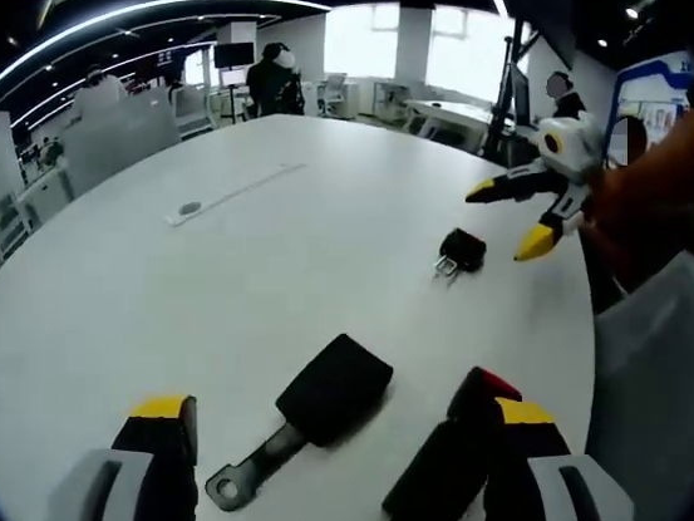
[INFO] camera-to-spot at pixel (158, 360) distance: 18.5 centimetres
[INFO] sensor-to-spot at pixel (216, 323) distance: 22.4 centimetres
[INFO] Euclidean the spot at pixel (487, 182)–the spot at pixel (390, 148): 40.5 centimetres
